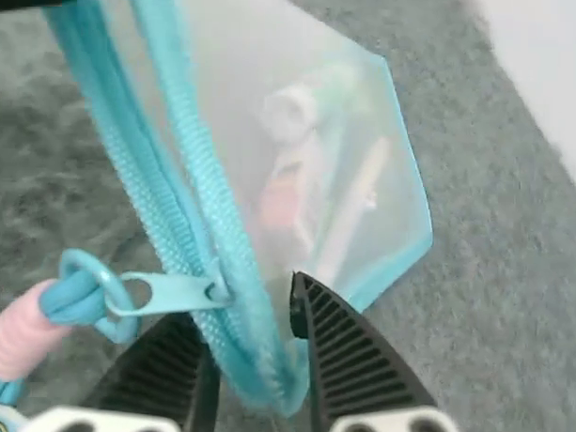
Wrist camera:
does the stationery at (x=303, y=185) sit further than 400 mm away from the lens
No
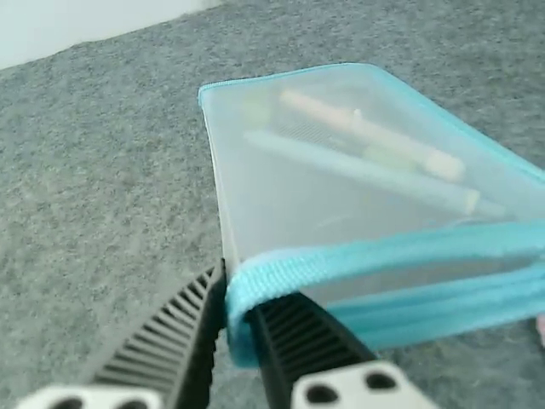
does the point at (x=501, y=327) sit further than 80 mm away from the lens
Yes
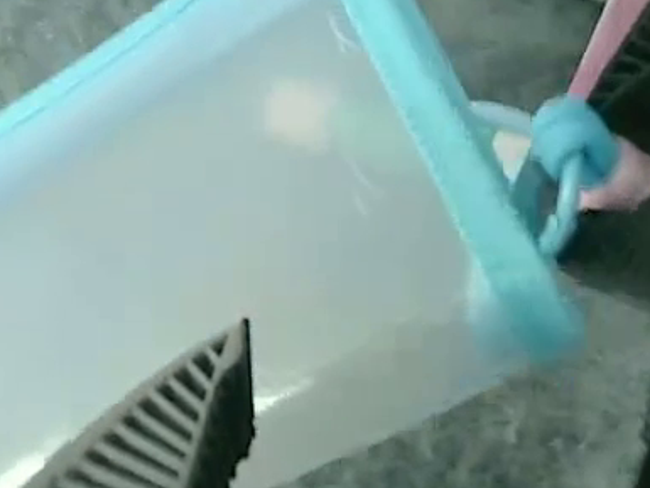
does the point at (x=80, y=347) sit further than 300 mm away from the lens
No
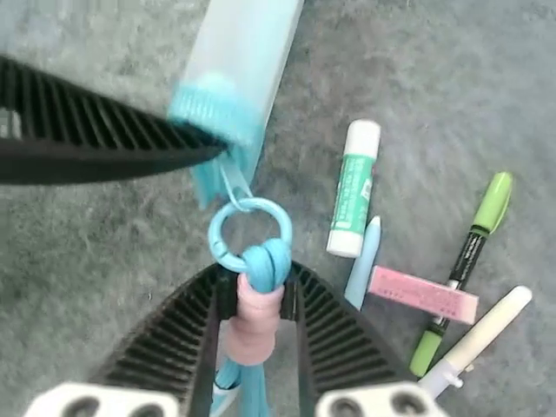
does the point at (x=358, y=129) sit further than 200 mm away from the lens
Yes
